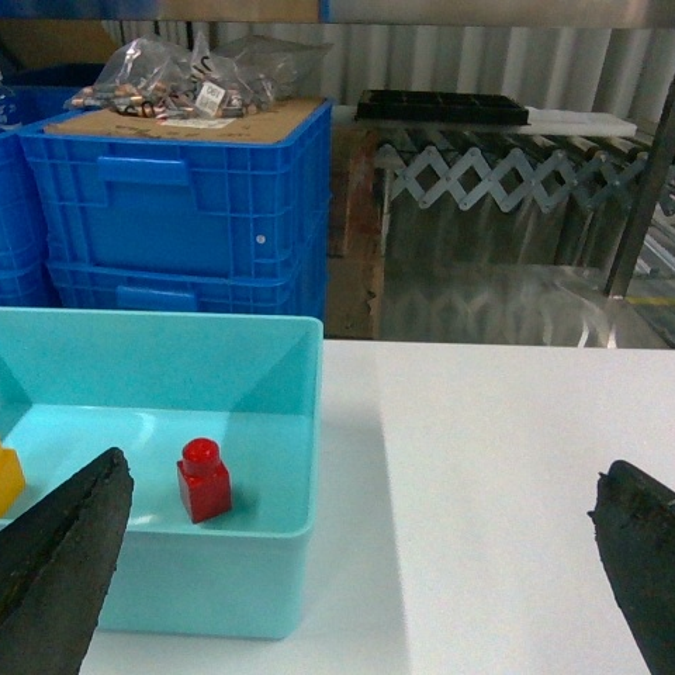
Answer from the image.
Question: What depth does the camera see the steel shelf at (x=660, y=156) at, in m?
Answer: 1.161 metres

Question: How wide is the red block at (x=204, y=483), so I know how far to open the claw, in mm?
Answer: 34 millimetres

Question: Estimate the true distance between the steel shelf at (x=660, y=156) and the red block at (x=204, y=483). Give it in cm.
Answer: 122.0 centimetres

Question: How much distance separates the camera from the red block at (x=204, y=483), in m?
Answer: 0.392 metres

